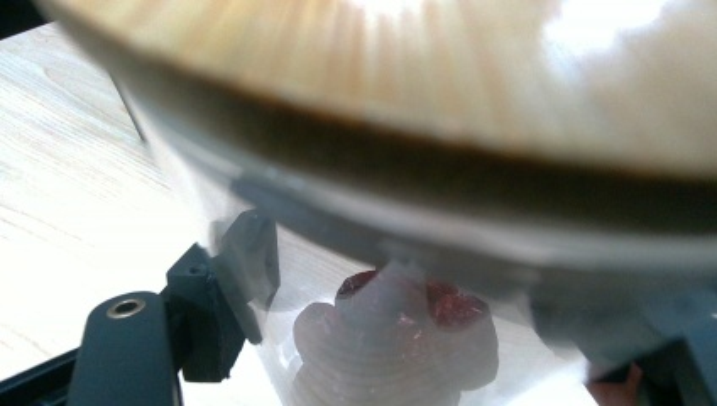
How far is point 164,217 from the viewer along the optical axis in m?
0.215

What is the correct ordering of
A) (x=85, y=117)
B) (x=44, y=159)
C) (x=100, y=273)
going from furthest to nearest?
(x=85, y=117), (x=44, y=159), (x=100, y=273)

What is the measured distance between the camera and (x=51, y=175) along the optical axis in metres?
0.229

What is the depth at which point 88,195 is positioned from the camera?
22.1 cm

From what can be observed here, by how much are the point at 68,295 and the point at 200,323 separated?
157 millimetres

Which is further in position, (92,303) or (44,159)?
(44,159)

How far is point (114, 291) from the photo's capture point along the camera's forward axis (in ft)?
0.601

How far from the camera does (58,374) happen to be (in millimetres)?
60

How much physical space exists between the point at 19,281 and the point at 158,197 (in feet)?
0.250

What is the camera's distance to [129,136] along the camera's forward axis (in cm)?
25.8

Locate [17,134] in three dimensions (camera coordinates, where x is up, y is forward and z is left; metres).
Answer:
(0.047, 0.250, 0.232)

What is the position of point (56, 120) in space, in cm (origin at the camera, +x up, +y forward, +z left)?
(5.9, 26.2, 21.7)

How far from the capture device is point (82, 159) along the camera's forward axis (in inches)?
9.42

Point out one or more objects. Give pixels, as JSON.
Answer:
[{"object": "jar", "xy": [440, 279]}]

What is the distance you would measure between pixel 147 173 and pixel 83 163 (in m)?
0.043

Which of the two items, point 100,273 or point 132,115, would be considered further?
point 132,115

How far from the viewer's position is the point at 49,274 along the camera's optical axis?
186mm

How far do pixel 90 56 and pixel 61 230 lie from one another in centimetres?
18.4
